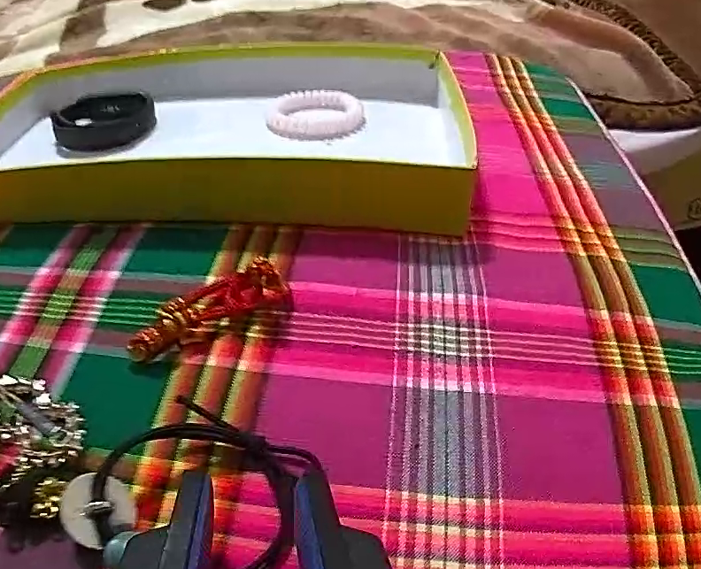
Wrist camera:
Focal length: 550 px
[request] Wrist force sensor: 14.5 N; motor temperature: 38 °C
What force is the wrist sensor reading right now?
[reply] The wrist force sensor reads 14.5 N.
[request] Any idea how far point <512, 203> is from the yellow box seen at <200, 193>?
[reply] Around 14.1 cm.
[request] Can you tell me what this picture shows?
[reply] It shows a gripper above a colorful plaid cloth, with a shallow open box holding two ring-shaped items and some small decorative pieces lying nearby.
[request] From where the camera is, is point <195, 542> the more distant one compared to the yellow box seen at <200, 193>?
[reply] no
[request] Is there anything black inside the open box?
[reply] Yes, there is a black ring-shaped item inside it.
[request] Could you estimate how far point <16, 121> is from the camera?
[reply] 31.0 cm.
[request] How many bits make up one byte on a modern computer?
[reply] Eight bits
